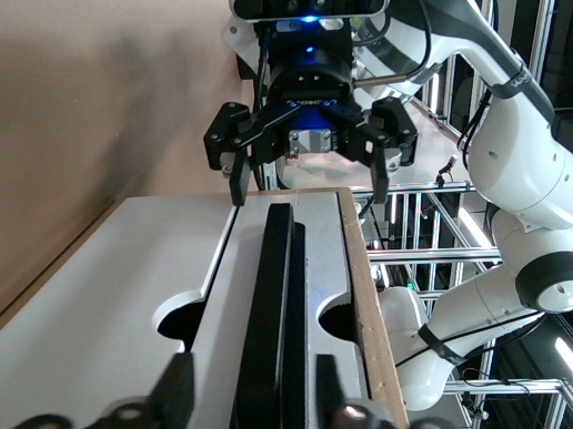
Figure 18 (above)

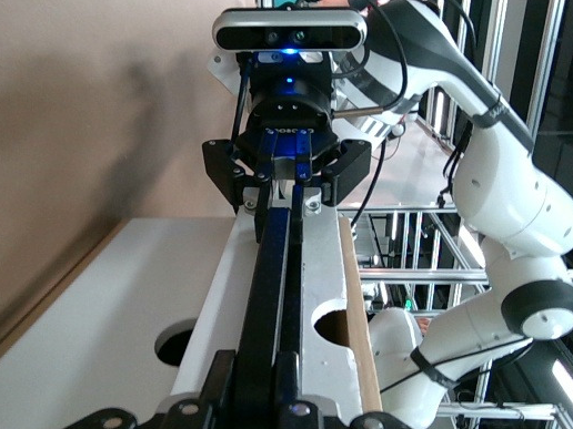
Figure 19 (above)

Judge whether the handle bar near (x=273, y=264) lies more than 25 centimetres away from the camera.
no
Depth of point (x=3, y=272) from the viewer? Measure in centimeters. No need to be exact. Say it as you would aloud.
twenty-five centimetres
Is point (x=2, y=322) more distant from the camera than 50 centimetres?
no
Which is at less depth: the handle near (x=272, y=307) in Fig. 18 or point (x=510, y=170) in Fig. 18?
the handle near (x=272, y=307) in Fig. 18
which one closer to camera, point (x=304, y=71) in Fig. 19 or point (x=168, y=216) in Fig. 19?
point (x=304, y=71) in Fig. 19
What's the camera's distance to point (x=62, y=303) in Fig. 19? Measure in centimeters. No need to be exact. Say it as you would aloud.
twenty-seven centimetres
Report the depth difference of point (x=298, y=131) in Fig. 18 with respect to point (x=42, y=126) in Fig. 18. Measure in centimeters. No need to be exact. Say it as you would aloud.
seven centimetres
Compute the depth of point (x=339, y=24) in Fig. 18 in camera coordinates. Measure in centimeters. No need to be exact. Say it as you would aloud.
thirty-three centimetres
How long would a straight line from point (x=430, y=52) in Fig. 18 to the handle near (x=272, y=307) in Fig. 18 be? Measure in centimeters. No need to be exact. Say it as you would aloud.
thirty-five centimetres
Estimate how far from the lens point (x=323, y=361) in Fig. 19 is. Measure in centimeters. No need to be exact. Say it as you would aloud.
nineteen centimetres
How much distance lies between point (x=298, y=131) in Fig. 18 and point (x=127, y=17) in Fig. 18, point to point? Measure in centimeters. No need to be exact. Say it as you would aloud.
twenty-two centimetres
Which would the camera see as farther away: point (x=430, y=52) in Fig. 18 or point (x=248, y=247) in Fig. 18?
point (x=430, y=52) in Fig. 18
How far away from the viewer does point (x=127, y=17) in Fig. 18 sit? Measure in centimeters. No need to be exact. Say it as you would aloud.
forty-two centimetres
